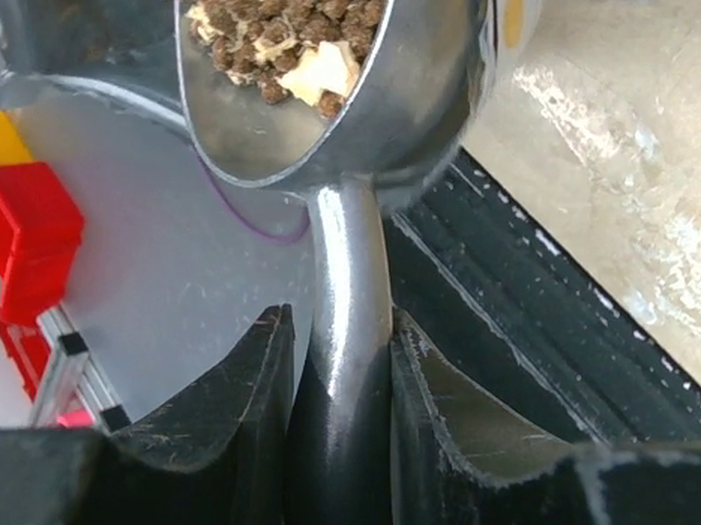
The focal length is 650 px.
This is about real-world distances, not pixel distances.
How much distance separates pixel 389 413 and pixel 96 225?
2.132 feet

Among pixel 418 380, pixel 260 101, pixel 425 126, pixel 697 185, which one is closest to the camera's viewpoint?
pixel 418 380

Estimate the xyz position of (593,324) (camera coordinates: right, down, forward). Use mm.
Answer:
(134, 34, 360)

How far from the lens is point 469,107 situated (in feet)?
0.425

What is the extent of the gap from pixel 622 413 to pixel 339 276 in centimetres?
28.9

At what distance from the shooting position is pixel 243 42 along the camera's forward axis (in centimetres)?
15.4

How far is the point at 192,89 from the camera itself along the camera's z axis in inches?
6.16

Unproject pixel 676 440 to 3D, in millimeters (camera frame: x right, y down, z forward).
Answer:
(170, 92, 341)

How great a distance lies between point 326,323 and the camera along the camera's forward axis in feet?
0.400

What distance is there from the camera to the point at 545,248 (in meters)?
0.371

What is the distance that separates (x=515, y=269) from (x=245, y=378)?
306mm

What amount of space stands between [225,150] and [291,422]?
0.212 feet

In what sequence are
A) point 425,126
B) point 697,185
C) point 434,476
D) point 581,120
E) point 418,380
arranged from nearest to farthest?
point 434,476, point 418,380, point 425,126, point 697,185, point 581,120

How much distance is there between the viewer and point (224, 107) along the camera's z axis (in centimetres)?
15.6

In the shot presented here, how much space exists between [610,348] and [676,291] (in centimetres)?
4.7

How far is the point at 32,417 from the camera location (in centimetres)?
85.7

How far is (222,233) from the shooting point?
0.554 metres

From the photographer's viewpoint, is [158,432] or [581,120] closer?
[158,432]

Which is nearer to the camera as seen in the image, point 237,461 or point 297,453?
point 237,461

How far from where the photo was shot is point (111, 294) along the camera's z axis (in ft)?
2.314

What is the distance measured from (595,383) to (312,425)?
29.1 centimetres

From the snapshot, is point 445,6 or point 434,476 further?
point 445,6

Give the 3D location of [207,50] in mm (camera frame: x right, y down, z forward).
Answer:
(-35, -53, 160)
